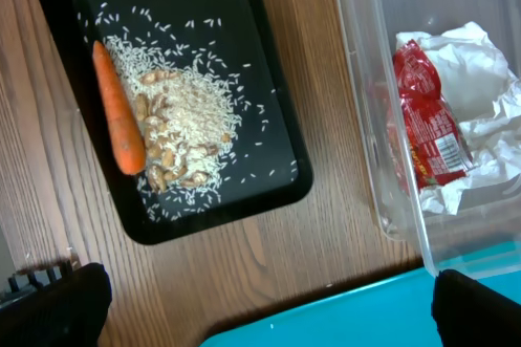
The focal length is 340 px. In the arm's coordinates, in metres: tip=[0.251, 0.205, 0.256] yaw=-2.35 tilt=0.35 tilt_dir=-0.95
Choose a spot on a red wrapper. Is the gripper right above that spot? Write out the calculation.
Red wrapper: pixel (429, 130)
Going straight down, the gripper lands at: (256, 167)
Gap right in the image ≈ 0.159 m
Gap up in the image ≈ 0.041 m
Image right, in the arm's axes = (cos(yaw), sin(yaw)) = (cos(-2.35), sin(-2.35)) = (-0.703, -0.711)
Image up, in the arm's axes = (-sin(yaw), cos(yaw)) = (0.711, -0.703)
Move = gap right × image right + gap up × image up = 0.159 × (-0.703, -0.711) + 0.041 × (0.711, -0.703) = (-0.083, -0.142) m
Goal = tip + move = (0.251, 0.205) + (-0.083, -0.142) = (0.168, 0.063) m
Distance to move = √((-0.083)² + (-0.142)²) = 0.164 m
Lined up (within 0.02 m)? 0.164 ≥ 0.02, so no
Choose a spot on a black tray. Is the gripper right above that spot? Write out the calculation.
Black tray: pixel (272, 78)
Going straight down, the gripper lands at: (256, 167)
Gap right in the image ≈ 0.015 m
Gap up in the image ≈ 0.091 m
Image right, in the arm's axes = (cos(yaw), sin(yaw)) = (cos(-2.35), sin(-2.35)) = (-0.703, -0.711)
Image up, in the arm's axes = (-sin(yaw), cos(yaw)) = (0.711, -0.703)
Move = gap right × image right + gap up × image up = 0.015 × (-0.703, -0.711) + 0.091 × (0.711, -0.703) = (0.054, -0.075) m
Goal = tip + move = (0.251, 0.205) + (0.054, -0.075) = (0.305, 0.130) m
Distance to move = √(0.054² + (-0.075)²) = 0.092 m
Lined up (within 0.02 m)? 0.092 ≥ 0.02, so no
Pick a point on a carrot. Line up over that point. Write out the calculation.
Carrot: pixel (116, 109)
Going straight down, the gripper lands at: (256, 167)
Gap right in the image ≈ -0.133 m
Gap up in the image ≈ 0.057 m
Image right, in the arm's axes = (cos(yaw), sin(yaw)) = (cos(-2.35), sin(-2.35)) = (-0.703, -0.711)
Image up, in the arm's axes = (-sin(yaw), cos(yaw)) = (0.711, -0.703)
Move = gap right × image right + gap up × image up = -0.133 × (-0.703, -0.711) + 0.057 × (0.711, -0.703) = (0.134, 0.054) m
Goal = tip + move = (0.251, 0.205) + (0.134, 0.054) = (0.385, 0.259) m
Distance to move = √(0.134² + 0.054²) = 0.144 m
Lined up before the move (within 0.02 m)? 0.144 ≥ 0.02, so no
